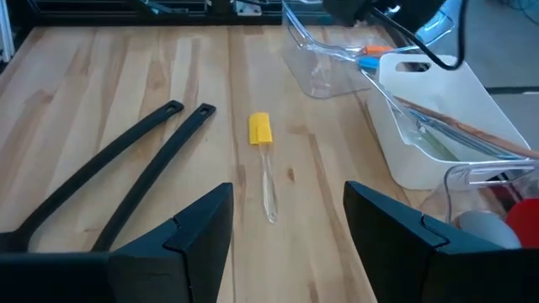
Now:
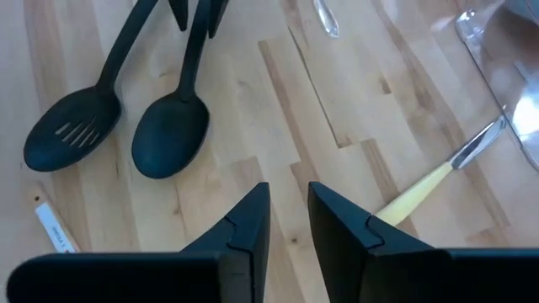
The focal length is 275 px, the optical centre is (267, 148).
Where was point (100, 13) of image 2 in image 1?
[64, 157]
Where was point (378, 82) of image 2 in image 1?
[306, 284]
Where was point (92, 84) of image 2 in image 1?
[15, 227]
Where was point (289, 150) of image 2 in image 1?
out of view
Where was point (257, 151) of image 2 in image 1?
out of view
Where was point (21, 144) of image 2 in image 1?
out of view
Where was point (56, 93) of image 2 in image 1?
out of view
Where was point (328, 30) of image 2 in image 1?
[267, 213]
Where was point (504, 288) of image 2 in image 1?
on the gripper
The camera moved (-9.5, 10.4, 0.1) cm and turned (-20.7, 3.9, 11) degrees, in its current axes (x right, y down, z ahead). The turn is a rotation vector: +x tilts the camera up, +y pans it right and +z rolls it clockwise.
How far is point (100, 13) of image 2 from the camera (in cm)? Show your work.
In image 1: (64, 157)
Lens distortion: small
Without the rotation = (64, 157) rotated by (20.7, -3.9, -11) degrees = (23, 98)
Parallax in y = 98 - 13 = 85 px
Pixels from centre = 98 - 148 = -50 px
Depth = (focal length · move down - pixels from centre · move ahead) / parallax = (275 · 10.4 - (-50) · 0.1) / 85 = (2860 - (-5)) / 85 = 2865 / 85 = 33.7 cm
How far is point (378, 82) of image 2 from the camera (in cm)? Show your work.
In image 1: (306, 284)
Lens distortion: small
Without the rotation = (306, 284) rotated by (20.7, -3.9, -11) degrees = (298, 168)
Parallax in y = 168 - 82 = 86 px
Pixels from centre = 168 - 148 = 20 px
Depth = (focal length · move down - pixels from centre · move ahead) / parallax = (275 · 10.4 - 20 · 0.1) / 86 = (2860 - 2) / 86 = 2858 / 86 = 33.2 cm
